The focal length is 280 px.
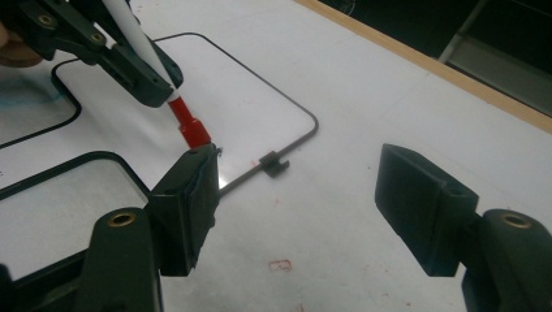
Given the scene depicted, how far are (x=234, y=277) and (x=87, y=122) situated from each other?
0.538ft

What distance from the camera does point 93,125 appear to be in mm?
216

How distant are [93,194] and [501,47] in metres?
1.649

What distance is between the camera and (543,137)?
1.060 ft

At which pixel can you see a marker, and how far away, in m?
(139, 44), 0.163 m

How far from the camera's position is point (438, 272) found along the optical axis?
0.077 meters

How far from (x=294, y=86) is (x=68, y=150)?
21.0 centimetres

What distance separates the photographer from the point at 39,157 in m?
0.190

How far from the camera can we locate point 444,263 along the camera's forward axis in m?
0.076

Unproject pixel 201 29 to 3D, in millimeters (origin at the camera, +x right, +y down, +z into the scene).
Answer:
(-92, -160, 351)

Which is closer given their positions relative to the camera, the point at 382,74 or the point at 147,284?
the point at 147,284

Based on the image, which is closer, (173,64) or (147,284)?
(147,284)

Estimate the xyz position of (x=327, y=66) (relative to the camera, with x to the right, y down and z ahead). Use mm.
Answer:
(64, -109, 343)

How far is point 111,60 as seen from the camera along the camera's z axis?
0.161 meters

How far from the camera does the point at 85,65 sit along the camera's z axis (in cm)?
26.2

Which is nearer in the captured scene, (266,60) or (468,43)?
(266,60)

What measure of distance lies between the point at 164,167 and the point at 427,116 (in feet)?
0.904

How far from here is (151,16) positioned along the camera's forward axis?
1.151 ft
